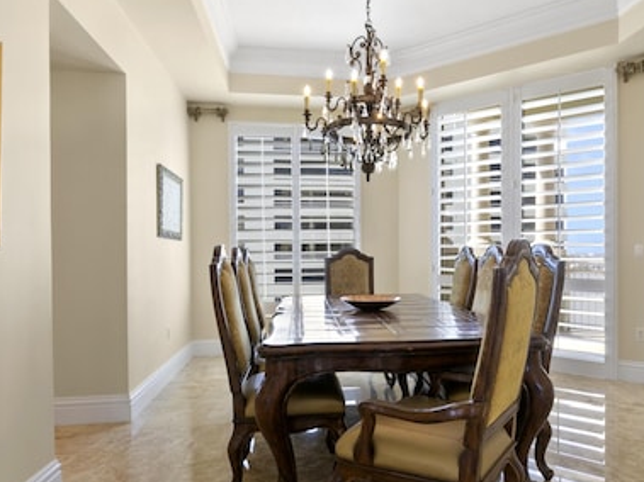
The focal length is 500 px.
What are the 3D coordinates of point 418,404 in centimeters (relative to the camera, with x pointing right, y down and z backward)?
(44, 73, -219)

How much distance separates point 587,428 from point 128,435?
9.45ft

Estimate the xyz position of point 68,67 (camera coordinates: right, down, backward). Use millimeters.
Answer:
(-1626, -1123, -3450)

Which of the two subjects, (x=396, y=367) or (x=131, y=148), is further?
(x=131, y=148)

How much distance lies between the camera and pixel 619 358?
13.8 feet

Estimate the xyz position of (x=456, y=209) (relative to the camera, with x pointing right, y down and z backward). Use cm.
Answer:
(142, -33, -521)

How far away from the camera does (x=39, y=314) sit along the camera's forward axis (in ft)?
7.73

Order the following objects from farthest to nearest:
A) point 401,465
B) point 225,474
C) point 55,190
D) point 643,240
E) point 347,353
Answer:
point 643,240 > point 55,190 > point 225,474 > point 347,353 > point 401,465

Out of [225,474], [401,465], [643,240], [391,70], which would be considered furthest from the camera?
[391,70]

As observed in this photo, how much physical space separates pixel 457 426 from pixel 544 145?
362 centimetres

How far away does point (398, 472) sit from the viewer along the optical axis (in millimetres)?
1649

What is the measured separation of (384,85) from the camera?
3.01 metres

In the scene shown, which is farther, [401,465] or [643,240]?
[643,240]

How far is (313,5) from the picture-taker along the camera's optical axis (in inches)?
168

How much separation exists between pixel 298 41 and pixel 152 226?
2.32 meters

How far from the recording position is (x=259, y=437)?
3.20 metres

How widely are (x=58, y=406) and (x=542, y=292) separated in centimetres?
312

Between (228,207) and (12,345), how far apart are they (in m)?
3.66

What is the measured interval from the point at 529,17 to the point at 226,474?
423 centimetres

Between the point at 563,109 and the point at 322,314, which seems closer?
the point at 322,314

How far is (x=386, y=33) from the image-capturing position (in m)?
4.81

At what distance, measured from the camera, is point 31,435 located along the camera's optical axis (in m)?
2.23

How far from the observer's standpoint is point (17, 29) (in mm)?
2212
